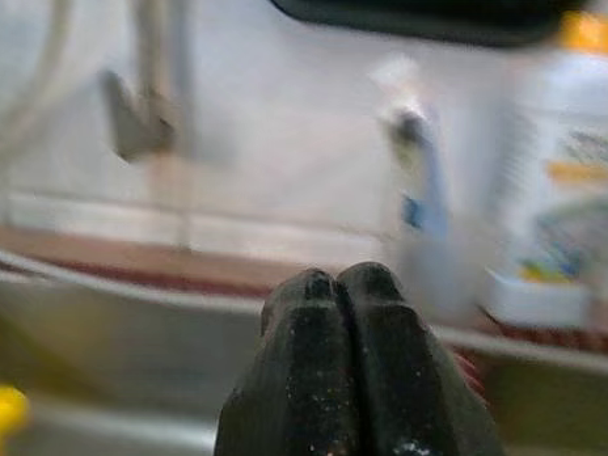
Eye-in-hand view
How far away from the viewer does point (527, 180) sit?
402 millimetres

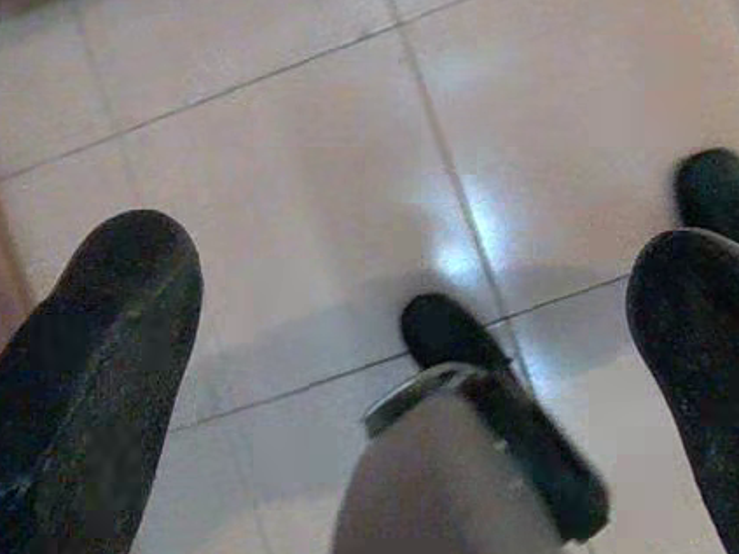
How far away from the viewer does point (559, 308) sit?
647 millimetres

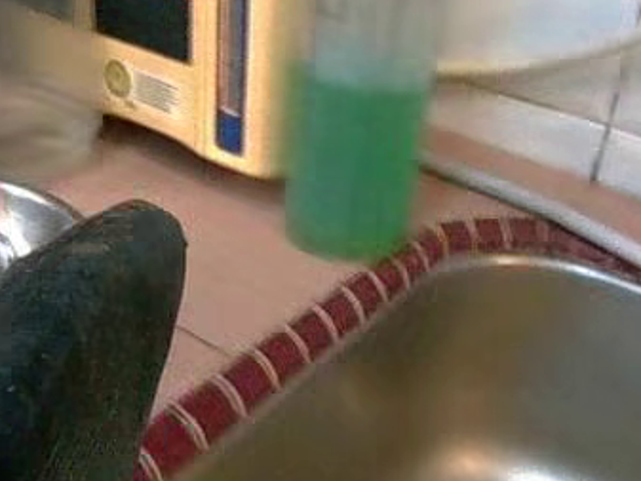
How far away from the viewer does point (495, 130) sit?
482 millimetres

